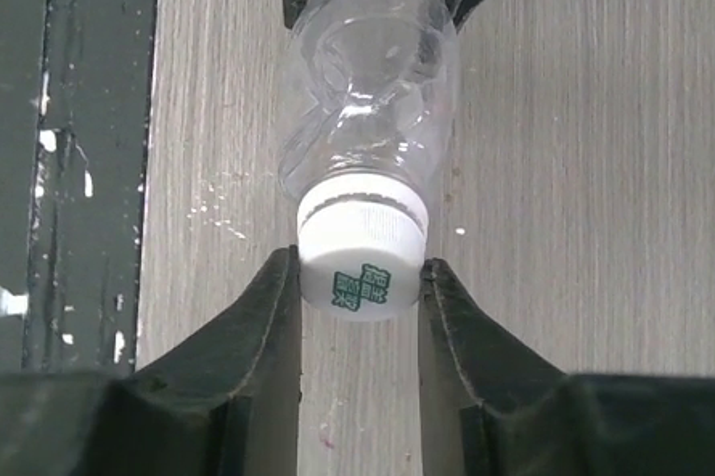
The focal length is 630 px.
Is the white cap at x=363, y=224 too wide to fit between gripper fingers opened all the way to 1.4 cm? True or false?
True.
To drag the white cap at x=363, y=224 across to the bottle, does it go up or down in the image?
Up.
